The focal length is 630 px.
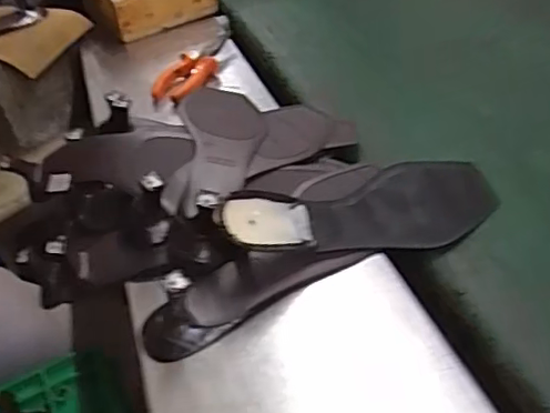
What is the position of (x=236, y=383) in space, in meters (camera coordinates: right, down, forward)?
(-0.025, 0.116, 0.421)

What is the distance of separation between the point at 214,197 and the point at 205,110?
16.9cm

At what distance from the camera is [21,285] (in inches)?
30.21

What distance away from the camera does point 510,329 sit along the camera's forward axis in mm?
461

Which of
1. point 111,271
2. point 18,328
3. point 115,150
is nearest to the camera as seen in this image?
point 111,271

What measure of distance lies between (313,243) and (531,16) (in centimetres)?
52.6

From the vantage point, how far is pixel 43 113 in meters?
0.879

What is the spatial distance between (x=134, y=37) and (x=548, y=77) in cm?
53.4

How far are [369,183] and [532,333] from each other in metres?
0.172

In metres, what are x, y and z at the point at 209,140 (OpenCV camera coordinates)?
(-0.060, -0.060, 0.572)

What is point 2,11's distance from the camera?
2.898 feet

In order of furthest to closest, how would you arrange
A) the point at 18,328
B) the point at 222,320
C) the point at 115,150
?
the point at 18,328
the point at 115,150
the point at 222,320

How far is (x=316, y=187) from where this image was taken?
1.800 ft

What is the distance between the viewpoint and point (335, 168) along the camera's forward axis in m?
0.574

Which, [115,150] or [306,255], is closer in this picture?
[306,255]

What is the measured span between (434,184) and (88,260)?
0.303 m

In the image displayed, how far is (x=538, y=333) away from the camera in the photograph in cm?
45.6

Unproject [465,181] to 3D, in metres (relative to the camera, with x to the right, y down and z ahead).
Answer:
(0.169, -0.023, 0.573)

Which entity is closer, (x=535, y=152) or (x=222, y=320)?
(x=222, y=320)

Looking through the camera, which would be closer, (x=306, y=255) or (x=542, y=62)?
(x=306, y=255)

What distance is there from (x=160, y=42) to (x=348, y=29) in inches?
10.47

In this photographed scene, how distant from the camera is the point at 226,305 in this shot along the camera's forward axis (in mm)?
467

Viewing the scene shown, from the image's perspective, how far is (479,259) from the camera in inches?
20.29
